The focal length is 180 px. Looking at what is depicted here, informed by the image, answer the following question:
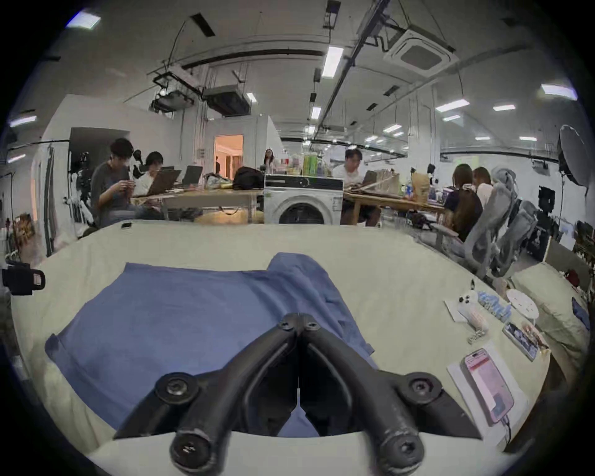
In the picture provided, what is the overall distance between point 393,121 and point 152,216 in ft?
27.450

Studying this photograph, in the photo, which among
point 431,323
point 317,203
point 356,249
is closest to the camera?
point 431,323

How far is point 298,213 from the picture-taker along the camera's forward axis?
1.324m

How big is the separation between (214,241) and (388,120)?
8.430 meters

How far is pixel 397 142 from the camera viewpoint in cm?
638.1

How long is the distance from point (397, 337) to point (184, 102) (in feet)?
22.125

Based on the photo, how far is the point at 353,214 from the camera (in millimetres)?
1343

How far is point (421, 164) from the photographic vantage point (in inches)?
188.97

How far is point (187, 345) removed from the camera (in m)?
0.216

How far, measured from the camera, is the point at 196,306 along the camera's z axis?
30.7 cm

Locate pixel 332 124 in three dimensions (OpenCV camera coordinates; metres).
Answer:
(1.639, -5.227, 6.939)

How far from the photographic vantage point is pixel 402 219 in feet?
13.154

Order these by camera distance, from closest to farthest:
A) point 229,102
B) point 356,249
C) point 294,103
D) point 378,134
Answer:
point 356,249 < point 229,102 < point 294,103 < point 378,134

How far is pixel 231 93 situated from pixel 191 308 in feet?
18.355

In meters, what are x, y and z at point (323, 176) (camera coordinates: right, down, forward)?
(0.193, -0.456, 1.249)

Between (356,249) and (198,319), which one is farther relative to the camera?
(356,249)

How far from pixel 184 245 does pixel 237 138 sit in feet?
20.518

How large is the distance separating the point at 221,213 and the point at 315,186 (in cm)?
105.2

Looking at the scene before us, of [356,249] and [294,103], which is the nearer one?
[356,249]

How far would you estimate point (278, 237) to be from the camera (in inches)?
29.90

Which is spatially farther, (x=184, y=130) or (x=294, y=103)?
(x=294, y=103)

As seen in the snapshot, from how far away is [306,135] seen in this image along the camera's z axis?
703.4 cm

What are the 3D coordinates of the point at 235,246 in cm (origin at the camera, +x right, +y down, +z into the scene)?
(-23.1, 3.0, 63.5)
